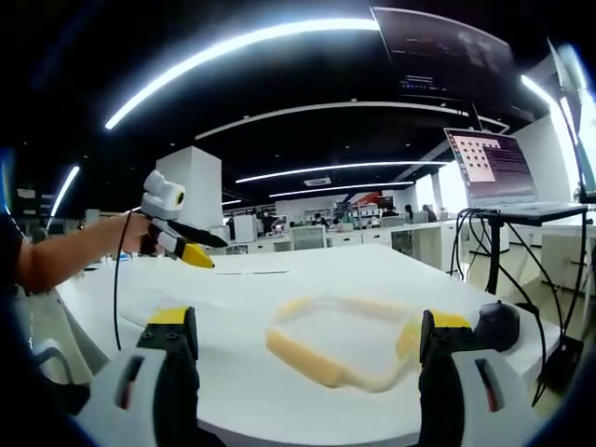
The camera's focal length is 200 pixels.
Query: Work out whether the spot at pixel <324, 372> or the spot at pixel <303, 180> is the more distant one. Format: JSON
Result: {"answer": "spot at pixel <303, 180>"}
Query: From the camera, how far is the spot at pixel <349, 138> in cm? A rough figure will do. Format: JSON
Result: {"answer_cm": 367}
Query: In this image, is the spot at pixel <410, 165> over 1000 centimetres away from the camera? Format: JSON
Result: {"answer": false}
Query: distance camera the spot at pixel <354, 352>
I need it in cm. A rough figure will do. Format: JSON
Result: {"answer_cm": 19}
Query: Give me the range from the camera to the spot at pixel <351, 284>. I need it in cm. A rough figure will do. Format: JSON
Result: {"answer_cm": 45}
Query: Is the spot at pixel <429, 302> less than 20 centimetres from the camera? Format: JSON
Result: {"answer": false}
